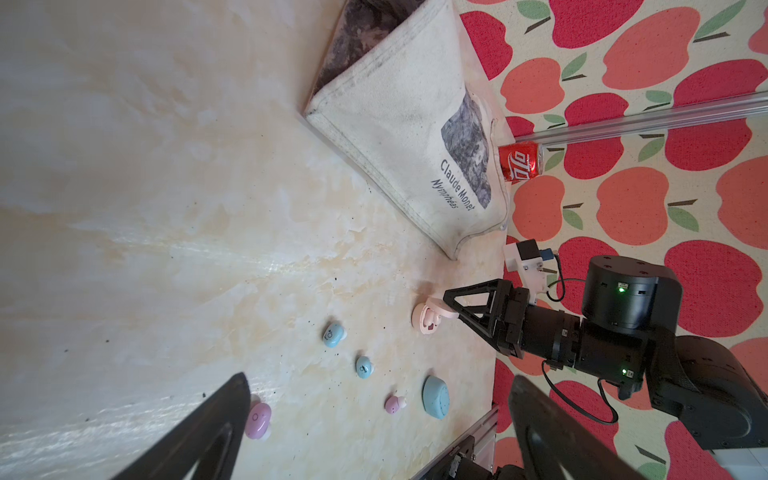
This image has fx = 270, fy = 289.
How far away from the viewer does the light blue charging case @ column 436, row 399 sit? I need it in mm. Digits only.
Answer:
393
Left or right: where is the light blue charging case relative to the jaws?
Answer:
right
